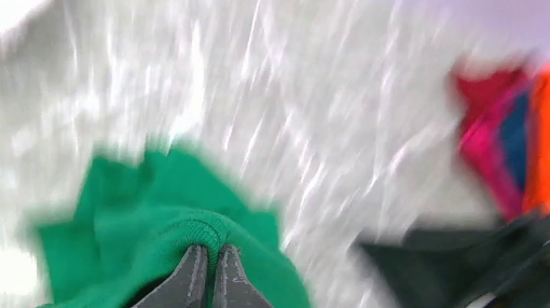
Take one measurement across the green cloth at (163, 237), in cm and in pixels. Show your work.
Real size ~ 22.1 cm
Edges: (37, 232), (278, 242)
Size in the image = sqrt((278 - 37)**2 + (242 - 232)**2) = 241 px
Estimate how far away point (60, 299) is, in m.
0.33
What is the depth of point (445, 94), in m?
0.63
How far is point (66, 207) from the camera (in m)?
0.35
